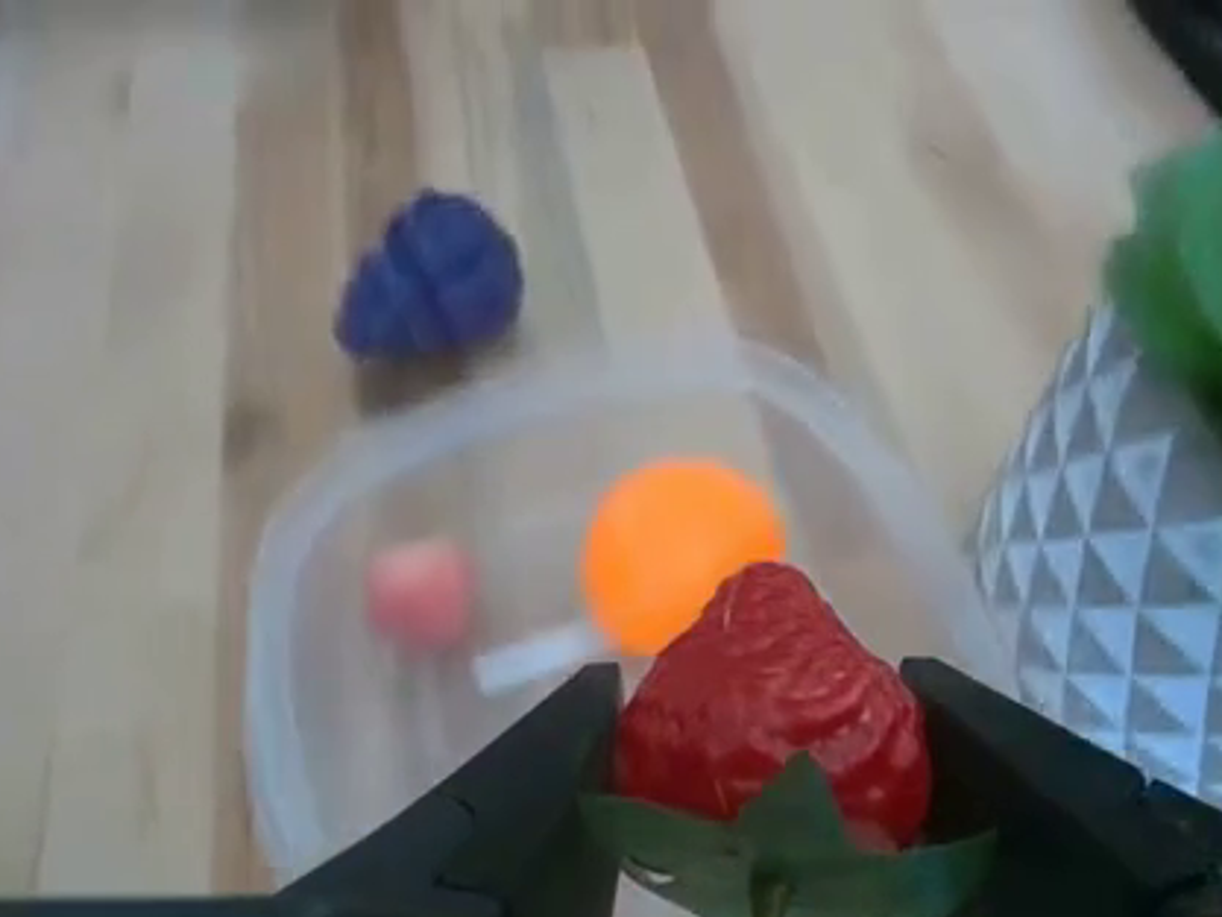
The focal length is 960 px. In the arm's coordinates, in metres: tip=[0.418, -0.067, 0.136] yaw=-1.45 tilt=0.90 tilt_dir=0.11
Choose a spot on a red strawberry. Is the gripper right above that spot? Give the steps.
Red strawberry: pixel (772, 704)
Going straight down, the gripper lands at: (762, 694)
Error right in the picture ≈ -0.002 m
Error up in the picture ≈ -0.010 m
Picture right, in the arm's axes = (cos(yaw), sin(yaw)) = (cos(-1.45), sin(-1.45)) = (0.121, -0.993)
Picture up, in the arm's axes = (-sin(yaw), cos(yaw)) = (0.993, 0.121)
Move = error right × picture right + error up × picture up = -0.002 × (0.121, -0.993) + (-0.010) × (0.993, 0.121) = (-0.010, 0.001) m
Goal = tip + move = (0.418, -0.067) + (-0.010, 0.001) = (0.408, -0.066) m
Distance to move = √((-0.010)² + 0.001²) = 0.010 m
Lined up (within 0.02 m)? 0.010 < 0.02, so yes
